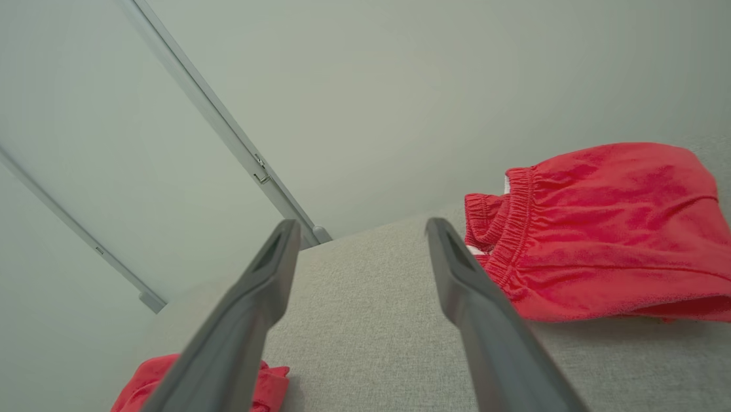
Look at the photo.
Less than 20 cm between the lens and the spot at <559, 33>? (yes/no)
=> No.
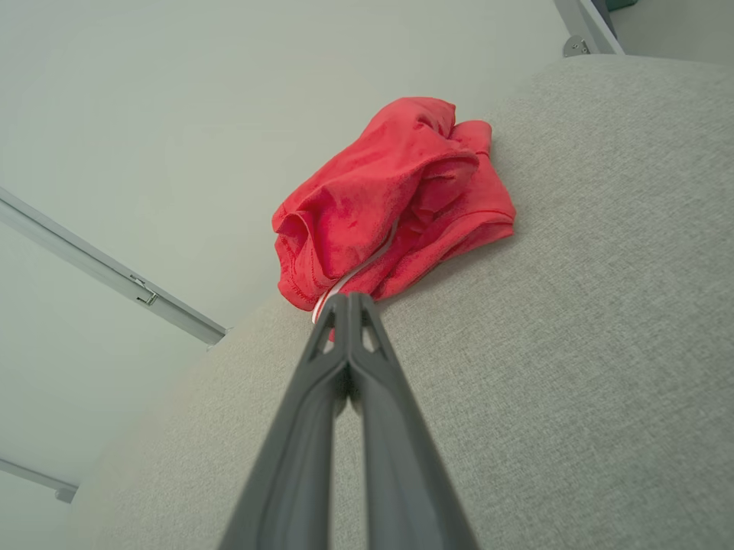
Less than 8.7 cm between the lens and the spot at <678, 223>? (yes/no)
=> No.
